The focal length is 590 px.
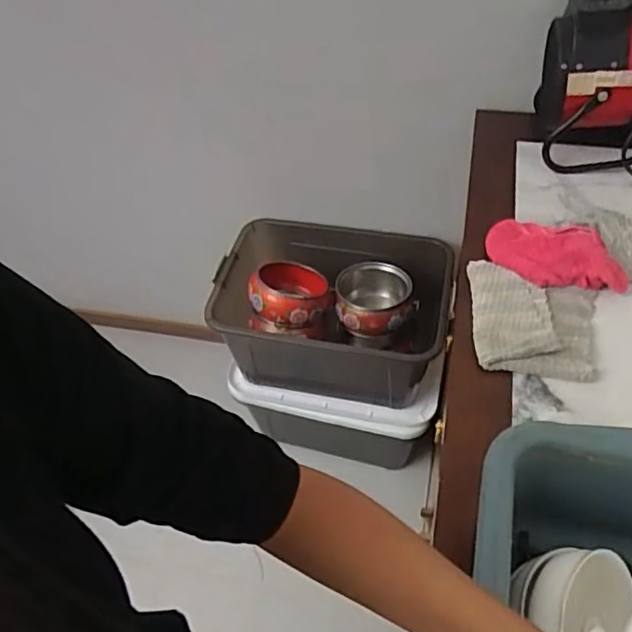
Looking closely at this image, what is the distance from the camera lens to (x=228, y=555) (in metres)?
1.486

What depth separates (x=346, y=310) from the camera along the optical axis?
1.311 metres

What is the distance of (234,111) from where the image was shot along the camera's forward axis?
1.100m

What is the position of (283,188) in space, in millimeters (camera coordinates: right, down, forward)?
(-71, -281, 1298)

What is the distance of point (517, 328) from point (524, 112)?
0.569 meters

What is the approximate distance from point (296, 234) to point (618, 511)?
1.022 metres

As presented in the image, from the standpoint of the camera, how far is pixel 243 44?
875 millimetres

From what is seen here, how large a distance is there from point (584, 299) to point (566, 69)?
1.166 ft

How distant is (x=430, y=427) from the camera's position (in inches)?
53.81

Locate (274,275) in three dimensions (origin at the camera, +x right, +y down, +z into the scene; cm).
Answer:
(-9.6, -9.4, 137.4)

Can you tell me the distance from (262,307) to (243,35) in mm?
570

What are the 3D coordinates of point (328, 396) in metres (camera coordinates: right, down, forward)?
(0.030, 0.193, 1.415)

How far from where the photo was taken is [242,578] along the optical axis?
146.4cm

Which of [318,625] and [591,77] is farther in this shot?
[318,625]

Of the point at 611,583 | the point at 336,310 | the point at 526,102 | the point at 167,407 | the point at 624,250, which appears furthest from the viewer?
the point at 336,310

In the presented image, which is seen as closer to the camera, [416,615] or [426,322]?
[416,615]

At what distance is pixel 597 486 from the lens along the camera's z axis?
51.8 centimetres

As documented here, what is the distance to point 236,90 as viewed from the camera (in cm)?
106.2

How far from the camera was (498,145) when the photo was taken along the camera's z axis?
1.056 meters

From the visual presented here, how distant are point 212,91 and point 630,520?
91.6cm

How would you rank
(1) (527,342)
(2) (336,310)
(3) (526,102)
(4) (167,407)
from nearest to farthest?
(4) (167,407) → (1) (527,342) → (3) (526,102) → (2) (336,310)

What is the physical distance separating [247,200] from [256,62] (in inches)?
17.09
